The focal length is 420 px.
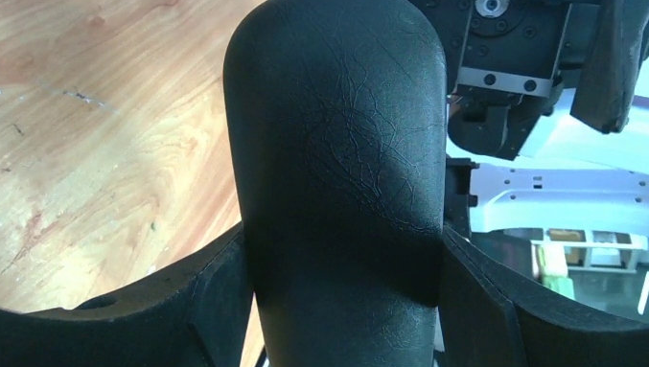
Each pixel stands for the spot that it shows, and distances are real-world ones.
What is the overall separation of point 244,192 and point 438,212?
54 mm

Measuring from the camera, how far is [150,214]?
0.828 feet

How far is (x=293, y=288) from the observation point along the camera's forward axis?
0.12m

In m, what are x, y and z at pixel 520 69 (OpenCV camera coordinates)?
(0.097, -0.056, 0.197)

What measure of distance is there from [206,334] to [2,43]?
0.17 meters

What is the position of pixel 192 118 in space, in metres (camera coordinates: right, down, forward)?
(-0.089, -0.044, 0.284)

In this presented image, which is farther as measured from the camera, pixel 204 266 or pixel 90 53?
pixel 90 53

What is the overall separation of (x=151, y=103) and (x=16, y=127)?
76mm

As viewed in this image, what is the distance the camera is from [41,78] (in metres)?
0.20

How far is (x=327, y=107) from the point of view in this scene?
0.10 metres

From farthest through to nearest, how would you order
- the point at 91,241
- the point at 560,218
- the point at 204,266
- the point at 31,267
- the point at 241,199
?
1. the point at 560,218
2. the point at 91,241
3. the point at 31,267
4. the point at 241,199
5. the point at 204,266

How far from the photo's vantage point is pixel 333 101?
10.0 cm

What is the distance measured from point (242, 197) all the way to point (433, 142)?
0.06m

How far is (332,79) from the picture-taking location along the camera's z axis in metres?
0.10

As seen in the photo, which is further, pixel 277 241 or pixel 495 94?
pixel 495 94

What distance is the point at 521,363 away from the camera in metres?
0.07

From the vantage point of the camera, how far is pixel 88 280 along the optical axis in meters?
0.22

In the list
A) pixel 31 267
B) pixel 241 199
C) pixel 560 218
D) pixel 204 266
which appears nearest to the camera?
pixel 204 266

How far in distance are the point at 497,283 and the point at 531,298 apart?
1.1 centimetres

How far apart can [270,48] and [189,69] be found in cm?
20.4

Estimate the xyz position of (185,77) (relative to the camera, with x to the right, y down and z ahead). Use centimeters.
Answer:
(-9.2, -7.1, 27.8)

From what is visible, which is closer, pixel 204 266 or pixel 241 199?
pixel 204 266

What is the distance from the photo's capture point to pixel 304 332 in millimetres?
122
